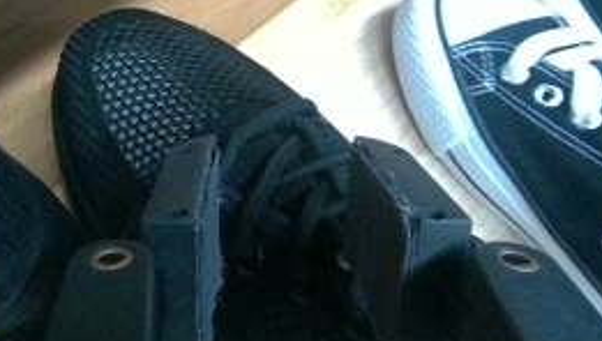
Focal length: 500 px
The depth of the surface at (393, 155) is four inches.
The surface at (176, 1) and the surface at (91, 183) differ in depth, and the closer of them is the surface at (91, 183).
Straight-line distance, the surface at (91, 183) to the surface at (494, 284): six inches.
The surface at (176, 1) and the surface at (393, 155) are eight inches apart.
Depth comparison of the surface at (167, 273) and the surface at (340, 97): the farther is the surface at (340, 97).
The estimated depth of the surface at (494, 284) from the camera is three inches.
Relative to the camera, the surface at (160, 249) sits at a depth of three inches.
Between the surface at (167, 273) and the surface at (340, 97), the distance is seven inches.
